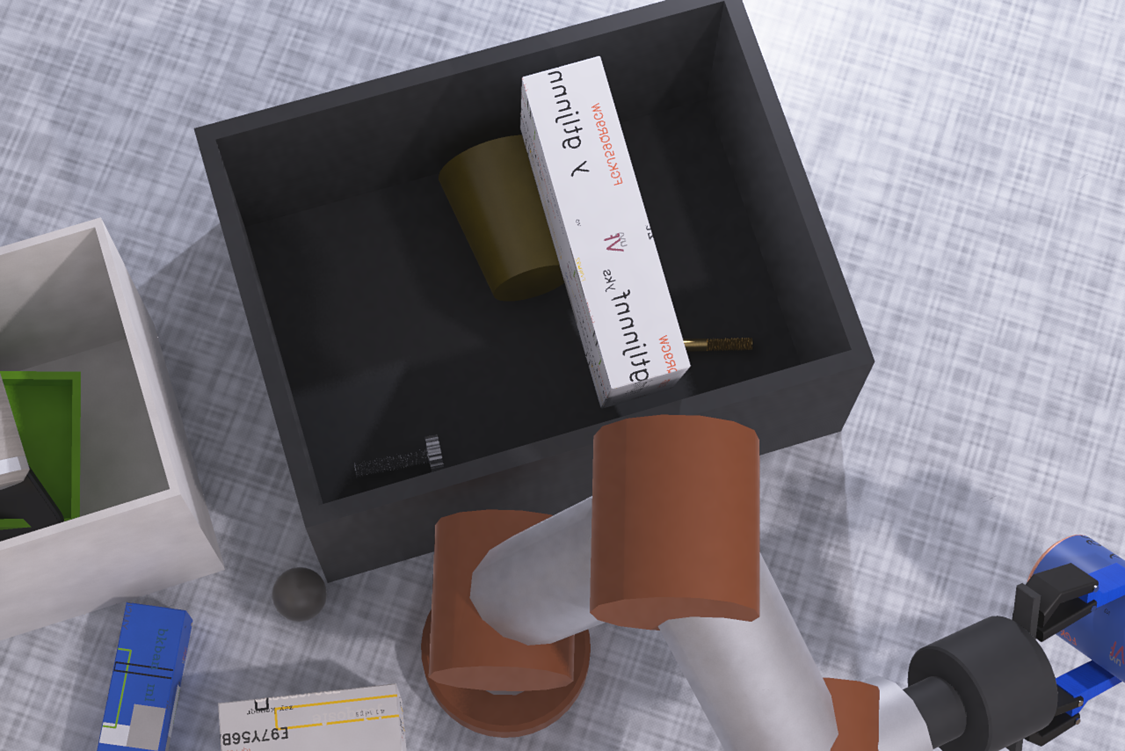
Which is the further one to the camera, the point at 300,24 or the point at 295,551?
the point at 300,24

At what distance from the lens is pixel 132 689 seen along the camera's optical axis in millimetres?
1558

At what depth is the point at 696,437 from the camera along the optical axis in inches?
46.71

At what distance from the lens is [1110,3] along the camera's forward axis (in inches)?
69.82

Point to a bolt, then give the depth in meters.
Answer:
[717, 344], 1.666 meters

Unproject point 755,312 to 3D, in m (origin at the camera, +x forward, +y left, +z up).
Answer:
(1.686, -0.147, 0.048)

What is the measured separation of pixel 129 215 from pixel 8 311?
0.181m

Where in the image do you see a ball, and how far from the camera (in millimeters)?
[299,594], 1578 millimeters

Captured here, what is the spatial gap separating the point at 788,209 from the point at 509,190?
0.684 ft

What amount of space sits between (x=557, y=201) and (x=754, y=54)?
20.5cm

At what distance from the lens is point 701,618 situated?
1208 millimetres

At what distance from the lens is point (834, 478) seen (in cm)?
165.0

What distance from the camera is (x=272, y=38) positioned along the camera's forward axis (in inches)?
69.02

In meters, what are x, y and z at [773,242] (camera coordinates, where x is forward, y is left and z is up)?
(1.646, -0.158, 0.099)

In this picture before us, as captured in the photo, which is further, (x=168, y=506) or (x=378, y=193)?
(x=378, y=193)

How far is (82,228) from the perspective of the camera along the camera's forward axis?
146.7 centimetres

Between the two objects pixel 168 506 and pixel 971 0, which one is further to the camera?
pixel 971 0

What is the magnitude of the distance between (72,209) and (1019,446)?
747mm

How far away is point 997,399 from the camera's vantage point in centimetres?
167.1
